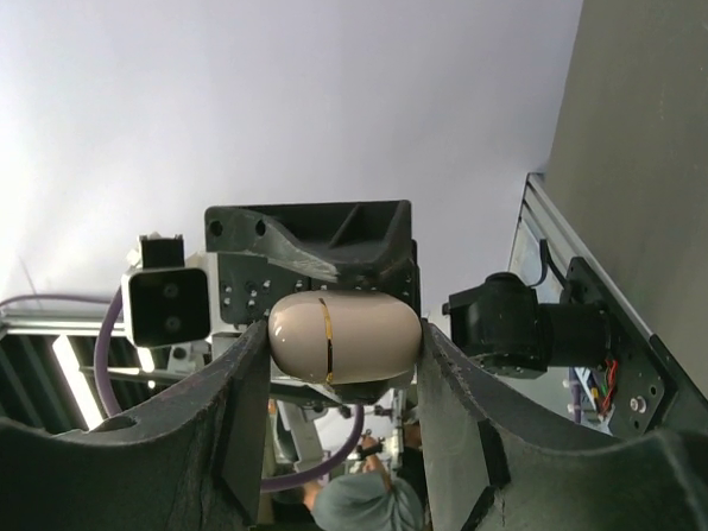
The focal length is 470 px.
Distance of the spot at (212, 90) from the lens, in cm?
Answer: ~63 centimeters
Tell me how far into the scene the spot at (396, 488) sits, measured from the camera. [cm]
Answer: ~242 centimeters
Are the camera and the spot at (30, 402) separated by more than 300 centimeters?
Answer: No
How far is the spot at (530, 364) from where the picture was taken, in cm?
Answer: ~41 centimeters
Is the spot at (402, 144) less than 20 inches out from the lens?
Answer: No
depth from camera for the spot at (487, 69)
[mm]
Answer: ~598 millimeters
